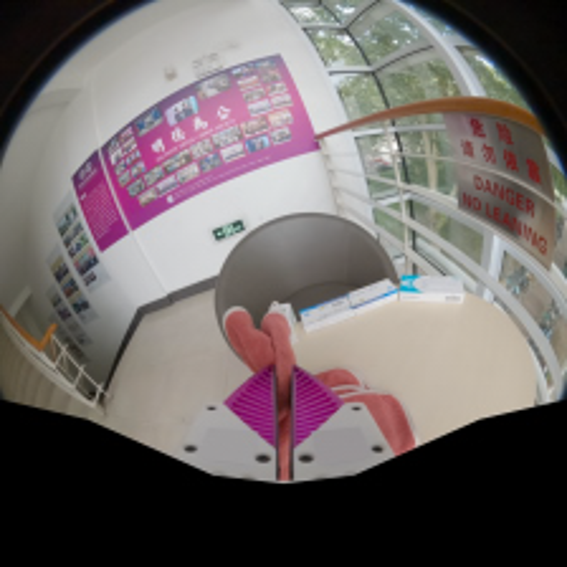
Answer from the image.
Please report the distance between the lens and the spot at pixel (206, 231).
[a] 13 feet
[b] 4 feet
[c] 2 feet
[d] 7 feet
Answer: [d]
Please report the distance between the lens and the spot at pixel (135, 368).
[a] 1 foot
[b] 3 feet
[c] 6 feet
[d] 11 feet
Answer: [c]
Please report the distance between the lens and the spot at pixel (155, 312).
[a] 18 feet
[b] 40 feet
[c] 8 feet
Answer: [c]
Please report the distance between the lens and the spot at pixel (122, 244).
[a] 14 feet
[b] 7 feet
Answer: [b]
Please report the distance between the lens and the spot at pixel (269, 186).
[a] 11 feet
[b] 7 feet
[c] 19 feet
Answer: [b]
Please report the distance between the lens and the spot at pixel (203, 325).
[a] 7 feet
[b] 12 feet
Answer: [a]
